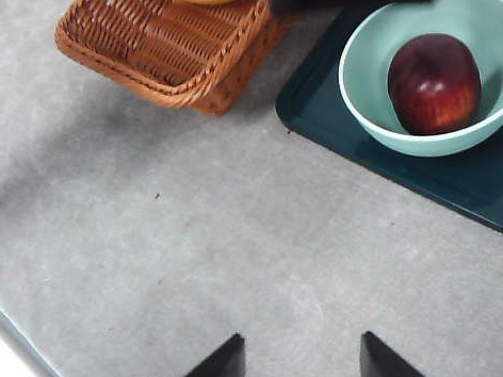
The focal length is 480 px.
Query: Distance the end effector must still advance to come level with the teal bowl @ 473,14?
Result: About 25 centimeters
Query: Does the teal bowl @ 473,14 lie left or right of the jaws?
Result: Right
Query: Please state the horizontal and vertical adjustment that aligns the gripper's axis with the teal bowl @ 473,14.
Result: 12 centimeters right, 9 centimeters up
